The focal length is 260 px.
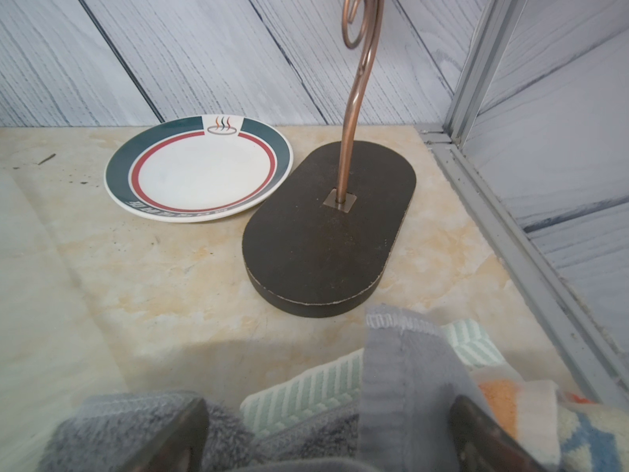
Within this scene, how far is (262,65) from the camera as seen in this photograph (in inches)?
13.20

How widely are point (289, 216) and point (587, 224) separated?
0.271 meters

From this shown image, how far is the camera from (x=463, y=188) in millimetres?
277

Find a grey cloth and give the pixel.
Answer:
[399, 367]

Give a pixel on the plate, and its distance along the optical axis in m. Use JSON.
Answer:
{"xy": [199, 176], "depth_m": 0.262}

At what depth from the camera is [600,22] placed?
0.226 meters

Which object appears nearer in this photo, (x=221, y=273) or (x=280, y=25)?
(x=221, y=273)

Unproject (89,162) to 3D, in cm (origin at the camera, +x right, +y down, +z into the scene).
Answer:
(-22.7, -6.9, 28.8)

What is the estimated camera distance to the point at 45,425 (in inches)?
5.70

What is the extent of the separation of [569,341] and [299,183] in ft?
0.764

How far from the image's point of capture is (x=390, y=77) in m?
0.344

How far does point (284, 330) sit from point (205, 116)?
9.96 inches

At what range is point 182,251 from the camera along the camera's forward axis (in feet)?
0.707

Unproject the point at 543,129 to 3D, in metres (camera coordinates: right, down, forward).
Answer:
(0.247, -0.107, 0.272)

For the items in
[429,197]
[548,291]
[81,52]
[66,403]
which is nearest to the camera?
[66,403]

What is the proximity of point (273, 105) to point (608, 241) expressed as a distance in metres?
0.376

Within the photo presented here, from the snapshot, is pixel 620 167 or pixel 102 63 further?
pixel 102 63

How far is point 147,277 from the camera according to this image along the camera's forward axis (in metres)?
0.201

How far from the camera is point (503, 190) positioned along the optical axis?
0.990 ft
